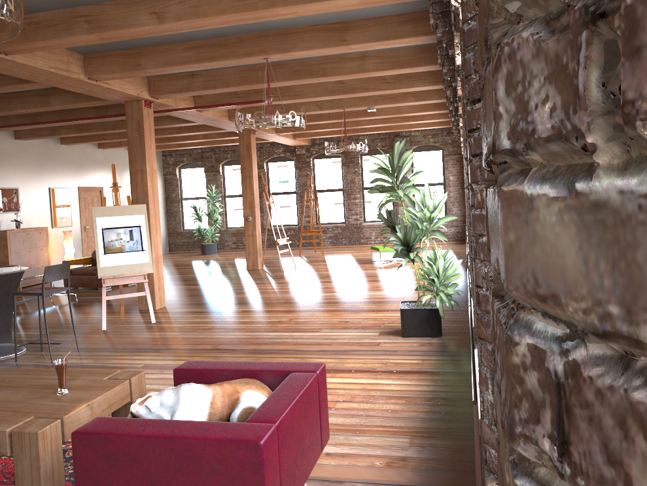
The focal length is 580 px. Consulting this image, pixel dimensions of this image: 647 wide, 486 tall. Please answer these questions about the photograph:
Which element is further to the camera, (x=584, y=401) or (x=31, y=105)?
(x=31, y=105)

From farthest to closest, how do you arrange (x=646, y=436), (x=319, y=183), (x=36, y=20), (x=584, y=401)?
(x=319, y=183)
(x=36, y=20)
(x=584, y=401)
(x=646, y=436)

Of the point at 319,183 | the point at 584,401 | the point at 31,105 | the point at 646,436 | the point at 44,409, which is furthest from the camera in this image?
the point at 319,183

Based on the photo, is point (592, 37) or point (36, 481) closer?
point (592, 37)

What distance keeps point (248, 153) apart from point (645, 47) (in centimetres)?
1271

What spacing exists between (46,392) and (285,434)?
1.48 meters

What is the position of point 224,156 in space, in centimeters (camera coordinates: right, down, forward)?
(-309, -270, 1790)

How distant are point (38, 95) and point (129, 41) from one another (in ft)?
10.4

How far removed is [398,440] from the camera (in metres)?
3.65

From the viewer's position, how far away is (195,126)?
12884 millimetres

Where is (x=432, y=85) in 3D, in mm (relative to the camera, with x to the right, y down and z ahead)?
(1671, -2406, 8766)

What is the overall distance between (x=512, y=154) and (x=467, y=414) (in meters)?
4.00

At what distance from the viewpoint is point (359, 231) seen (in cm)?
1714

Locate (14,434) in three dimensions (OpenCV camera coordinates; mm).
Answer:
(-1406, 868, 2671)

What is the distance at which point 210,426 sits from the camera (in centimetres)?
247

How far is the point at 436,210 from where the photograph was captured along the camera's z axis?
590 cm

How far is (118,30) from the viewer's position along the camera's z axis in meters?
5.12

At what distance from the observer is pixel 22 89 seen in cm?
735

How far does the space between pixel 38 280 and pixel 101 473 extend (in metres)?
11.2

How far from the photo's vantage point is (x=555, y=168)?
271mm

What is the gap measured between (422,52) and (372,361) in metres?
4.12

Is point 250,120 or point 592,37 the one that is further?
point 250,120

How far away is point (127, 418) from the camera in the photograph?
2.61 metres
